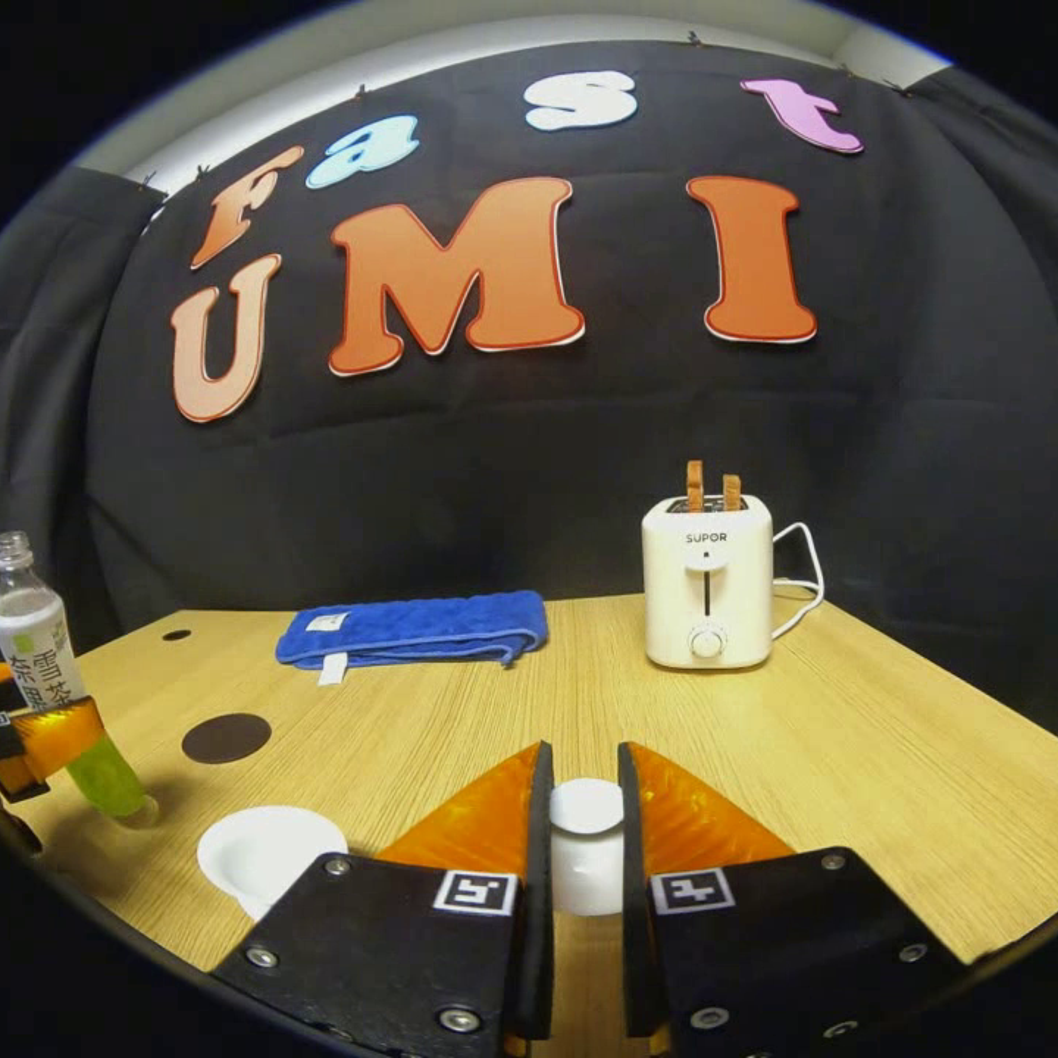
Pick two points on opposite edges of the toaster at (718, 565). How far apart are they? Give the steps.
Actual size ≈ 12.8 cm
Edge pixels: (643, 568), (775, 564)
Size in pixels = √((775 − 643)² + (568 − 564)²) = 132 px
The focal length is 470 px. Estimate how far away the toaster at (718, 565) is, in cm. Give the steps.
Distance from the camera = focal length × actual size ÷ size in pixels = 470 × 12.8 ÷ 132 = 45.6 cm
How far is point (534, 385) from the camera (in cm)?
62.4
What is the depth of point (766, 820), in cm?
22.4
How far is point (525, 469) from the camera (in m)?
0.658
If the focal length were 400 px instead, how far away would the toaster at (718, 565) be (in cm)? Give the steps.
Distance from the camera = focal length × actual size ÷ size in pixels = 400 × 12.8 ÷ 132 = 38.8 cm
